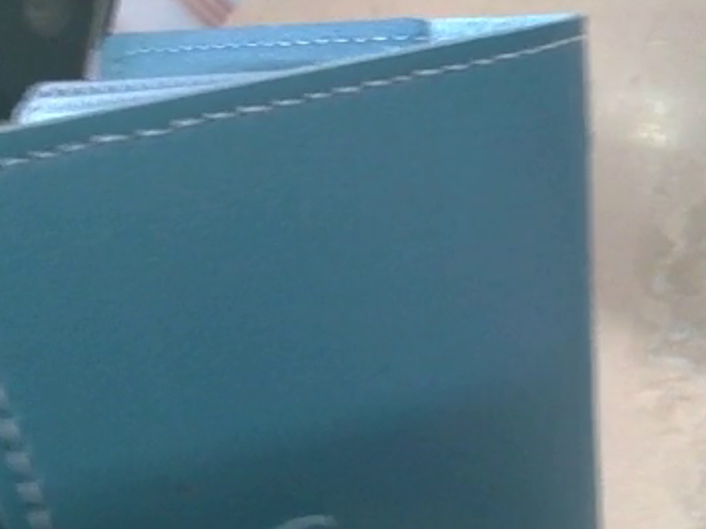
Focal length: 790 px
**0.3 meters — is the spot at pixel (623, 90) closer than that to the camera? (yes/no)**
no

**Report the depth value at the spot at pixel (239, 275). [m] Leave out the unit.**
0.067

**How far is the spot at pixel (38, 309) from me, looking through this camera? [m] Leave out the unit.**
0.062

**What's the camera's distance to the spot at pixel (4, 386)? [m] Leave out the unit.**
0.062

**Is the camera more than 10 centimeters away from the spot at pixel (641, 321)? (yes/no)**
yes

